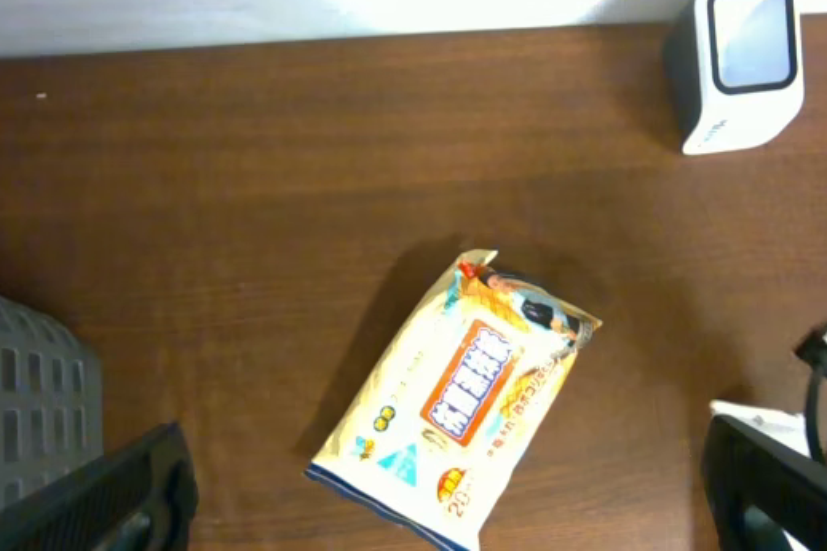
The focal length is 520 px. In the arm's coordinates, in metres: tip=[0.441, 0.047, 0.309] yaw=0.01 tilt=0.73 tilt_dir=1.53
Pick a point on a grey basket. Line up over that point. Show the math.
Grey basket: at (18, 369)
Going straight down, the gripper lands at: (431, 418)
Gap right in the picture ≈ -0.244 m
Gap up in the picture ≈ 0.025 m
Picture right, in the arm's axes = (cos(yaw), sin(yaw)) = (cos(0.01), sin(0.01)) = (1.000, 0.010)
Picture up, in the arm's axes = (-sin(yaw), cos(yaw)) = (-0.010, 1.000)
Move = gap right * picture right + gap up * picture up = -0.244 * (1.000, 0.010) + 0.025 * (-0.010, 1.000) = (-0.244, 0.023) m
Goal = tip + move = (0.441, 0.047) + (-0.244, 0.023) = (0.197, 0.070) m
Distance to move = sqrt((-0.244)^2 + 0.023^2) = 0.245 m
Already lined up (within 0.02 m)? 0.245 >= 0.02, so no
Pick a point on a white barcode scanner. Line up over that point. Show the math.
White barcode scanner: at (730, 55)
Going straight down, the gripper lands at: (431, 418)
Gap right in the picture ≈ 0.230 m
Gap up in the picture ≈ 0.276 m
Picture right, in the arm's axes = (cos(yaw), sin(yaw)) = (cos(0.01), sin(0.01)) = (1.000, 0.010)
Picture up, in the arm's axes = (-sin(yaw), cos(yaw)) = (-0.010, 1.000)
Move = gap right * picture right + gap up * picture up = 0.230 * (1.000, 0.010) + 0.276 * (-0.010, 1.000) = (0.227, 0.278) m
Goal = tip + move = (0.441, 0.047) + (0.227, 0.278) = (0.668, 0.325) m
Distance to move = sqrt(0.227^2 + 0.278^2) = 0.359 m
Already lined up (within 0.02 m)? 0.359 >= 0.02, so no
